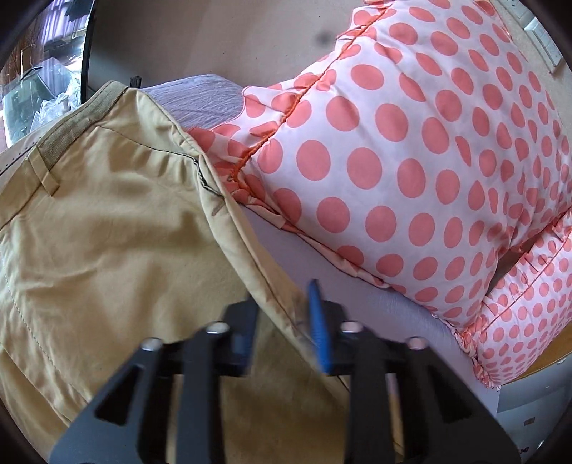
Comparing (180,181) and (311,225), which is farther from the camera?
(311,225)

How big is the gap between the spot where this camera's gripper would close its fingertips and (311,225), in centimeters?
6.9

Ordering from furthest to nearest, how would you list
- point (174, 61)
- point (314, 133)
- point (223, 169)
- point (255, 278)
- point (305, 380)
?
1. point (174, 61)
2. point (223, 169)
3. point (314, 133)
4. point (305, 380)
5. point (255, 278)

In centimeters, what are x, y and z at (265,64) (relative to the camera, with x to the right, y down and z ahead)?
(-3.4, -28.6, 29.3)

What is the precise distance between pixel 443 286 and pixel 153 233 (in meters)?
0.271

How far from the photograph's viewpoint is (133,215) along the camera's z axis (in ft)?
0.378

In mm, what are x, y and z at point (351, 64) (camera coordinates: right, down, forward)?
(56, -145, 141)

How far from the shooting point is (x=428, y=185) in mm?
149

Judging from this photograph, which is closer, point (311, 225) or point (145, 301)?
point (145, 301)

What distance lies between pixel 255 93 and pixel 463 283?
1.008 ft

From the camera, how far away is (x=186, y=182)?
0.140 m

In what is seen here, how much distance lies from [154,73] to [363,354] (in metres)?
0.634

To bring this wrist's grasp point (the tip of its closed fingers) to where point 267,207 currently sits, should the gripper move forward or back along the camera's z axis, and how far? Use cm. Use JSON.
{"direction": "forward", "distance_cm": 5.5}

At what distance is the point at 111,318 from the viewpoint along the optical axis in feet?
0.288

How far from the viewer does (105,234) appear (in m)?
0.103

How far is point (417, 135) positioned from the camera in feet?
0.450

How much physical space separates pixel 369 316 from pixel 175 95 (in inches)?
12.73

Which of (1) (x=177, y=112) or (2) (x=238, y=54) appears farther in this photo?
(2) (x=238, y=54)

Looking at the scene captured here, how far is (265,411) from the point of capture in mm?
103

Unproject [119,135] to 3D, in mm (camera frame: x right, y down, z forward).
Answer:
(-139, -82, 132)

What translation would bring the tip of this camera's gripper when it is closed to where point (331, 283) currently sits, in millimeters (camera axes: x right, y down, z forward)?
(40, 9, 53)

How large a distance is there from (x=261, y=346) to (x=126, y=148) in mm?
179

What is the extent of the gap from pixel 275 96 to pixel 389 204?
0.469 feet

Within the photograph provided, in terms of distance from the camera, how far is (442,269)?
179mm

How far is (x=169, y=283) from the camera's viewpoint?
0.118 meters

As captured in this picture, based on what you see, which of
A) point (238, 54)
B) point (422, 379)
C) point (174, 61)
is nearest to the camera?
point (422, 379)

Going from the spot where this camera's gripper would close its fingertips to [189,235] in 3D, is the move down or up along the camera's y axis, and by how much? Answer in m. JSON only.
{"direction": "up", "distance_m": 0.033}
